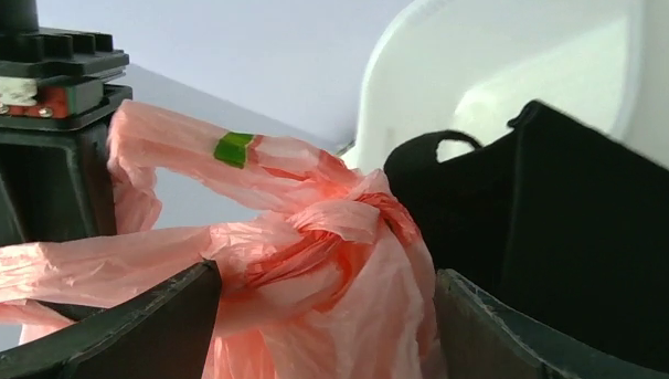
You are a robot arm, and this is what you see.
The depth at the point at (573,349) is 8.1 centimetres.
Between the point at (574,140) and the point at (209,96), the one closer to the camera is the point at (574,140).
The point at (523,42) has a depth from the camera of 56.4 centimetres.
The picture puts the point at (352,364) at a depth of 14.2 centimetres.
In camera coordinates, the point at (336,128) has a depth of 95.5 centimetres.
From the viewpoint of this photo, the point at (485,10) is 54.0 centimetres away.
